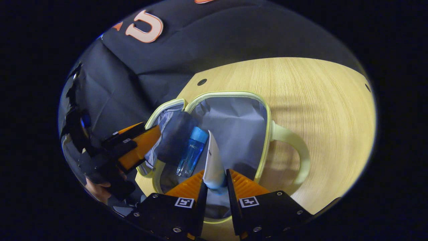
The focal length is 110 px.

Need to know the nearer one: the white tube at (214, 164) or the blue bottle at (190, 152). the white tube
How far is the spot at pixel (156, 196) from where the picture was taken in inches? 2.7 inches
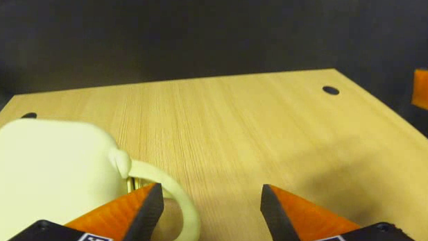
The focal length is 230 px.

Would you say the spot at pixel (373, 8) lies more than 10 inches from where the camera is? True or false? true
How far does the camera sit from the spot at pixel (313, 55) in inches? 25.6 inches
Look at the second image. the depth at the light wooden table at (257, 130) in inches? 17.5 inches
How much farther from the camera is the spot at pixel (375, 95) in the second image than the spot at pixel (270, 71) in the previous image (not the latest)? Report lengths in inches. 20.9 inches
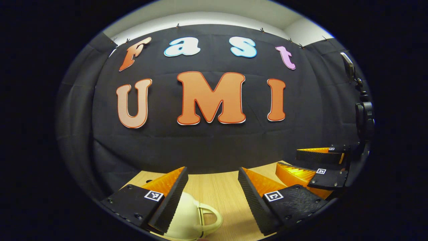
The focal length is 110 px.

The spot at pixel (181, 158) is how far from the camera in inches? 22.8 inches
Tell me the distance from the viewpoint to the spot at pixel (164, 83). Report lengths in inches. 19.4 inches
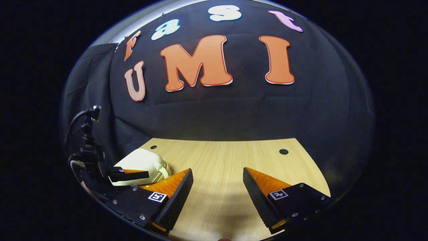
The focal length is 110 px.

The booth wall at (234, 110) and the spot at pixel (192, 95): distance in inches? 8.8 inches
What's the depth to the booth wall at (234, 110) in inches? 20.9 inches
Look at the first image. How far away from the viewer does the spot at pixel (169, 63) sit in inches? 17.7 inches
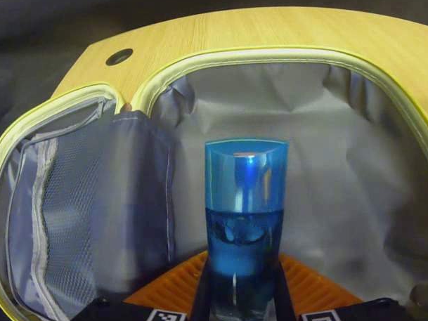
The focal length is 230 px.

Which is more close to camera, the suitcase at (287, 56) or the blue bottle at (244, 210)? the blue bottle
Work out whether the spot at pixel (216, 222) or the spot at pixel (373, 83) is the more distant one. the spot at pixel (373, 83)
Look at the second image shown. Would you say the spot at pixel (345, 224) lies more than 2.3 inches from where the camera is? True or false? true
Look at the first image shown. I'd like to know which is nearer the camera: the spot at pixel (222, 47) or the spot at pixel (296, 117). the spot at pixel (296, 117)
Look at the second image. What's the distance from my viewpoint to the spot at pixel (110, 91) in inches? 22.2 inches
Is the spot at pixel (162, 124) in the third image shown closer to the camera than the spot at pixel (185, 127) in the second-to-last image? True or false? true
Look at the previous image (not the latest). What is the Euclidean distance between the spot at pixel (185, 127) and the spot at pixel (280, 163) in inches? 22.3 inches
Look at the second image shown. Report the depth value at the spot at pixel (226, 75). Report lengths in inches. 24.8 inches
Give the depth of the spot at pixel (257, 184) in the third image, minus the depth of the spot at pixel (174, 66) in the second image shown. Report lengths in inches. -18.7 inches
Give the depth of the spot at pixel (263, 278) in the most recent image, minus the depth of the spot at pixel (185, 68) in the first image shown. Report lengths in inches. -15.5 inches
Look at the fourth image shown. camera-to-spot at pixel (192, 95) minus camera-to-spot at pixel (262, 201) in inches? 17.6 inches
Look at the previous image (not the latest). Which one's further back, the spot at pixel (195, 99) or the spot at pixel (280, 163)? the spot at pixel (195, 99)
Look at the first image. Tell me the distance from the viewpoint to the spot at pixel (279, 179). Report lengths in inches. 6.4 inches
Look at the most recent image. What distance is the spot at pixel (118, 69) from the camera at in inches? 13.0 inches
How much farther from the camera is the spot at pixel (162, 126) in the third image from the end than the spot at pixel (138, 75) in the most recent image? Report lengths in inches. 8.8 inches
